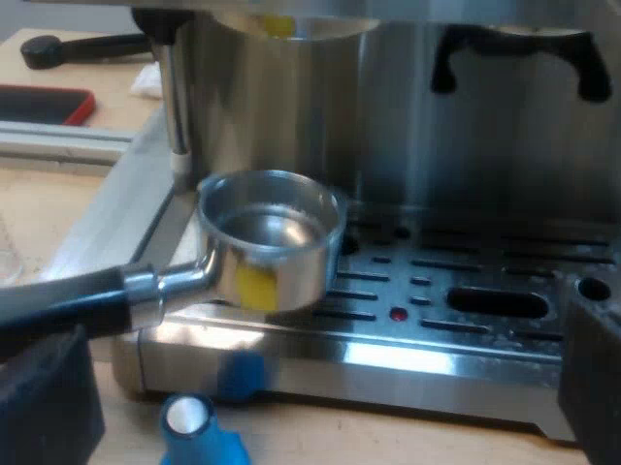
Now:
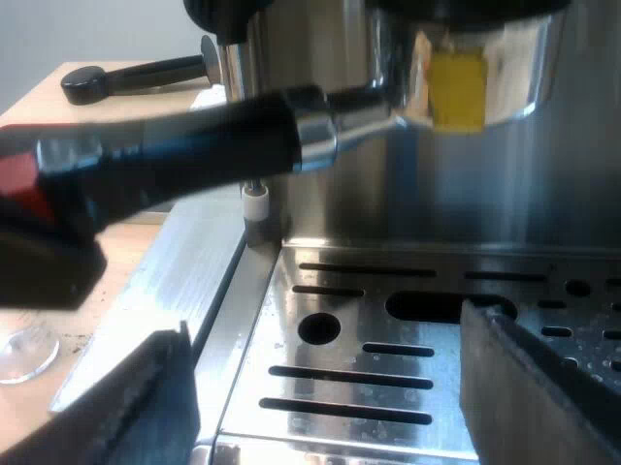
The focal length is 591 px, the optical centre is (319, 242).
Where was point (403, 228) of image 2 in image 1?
hidden
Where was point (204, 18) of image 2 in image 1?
[146, 27]
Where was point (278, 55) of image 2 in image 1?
[200, 55]
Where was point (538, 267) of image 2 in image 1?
[378, 218]
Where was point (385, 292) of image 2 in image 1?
hidden
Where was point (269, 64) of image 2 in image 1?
[193, 61]
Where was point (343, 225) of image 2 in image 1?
hidden
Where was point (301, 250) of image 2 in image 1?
hidden
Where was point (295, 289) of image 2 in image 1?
hidden
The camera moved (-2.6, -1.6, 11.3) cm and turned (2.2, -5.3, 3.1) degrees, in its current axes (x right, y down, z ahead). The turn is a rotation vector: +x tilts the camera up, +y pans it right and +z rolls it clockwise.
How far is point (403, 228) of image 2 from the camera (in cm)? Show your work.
Match in image 1: hidden, so can't triangulate
Depth ≈ 29.4 cm
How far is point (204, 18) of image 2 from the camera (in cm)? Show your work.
Match in image 1: (146, 27)
Lens distortion: small
Without the rotation = (146, 27) rotated by (-2.2, 5.3, -3.1) degrees = (195, 65)
Shift in y = 65 − 18 = 47 px
Pixels from centre = 65 − 242 = -177 px
Depth = (focal length × move down − pixels from centre × move ahead) ÷ shift = (591 × (-1.6) − (-177) × 11.3) ÷ 47 = (-945.6 − (-2000.1)) ÷ 47 = 1054.5 ÷ 47 = 22.4 cm
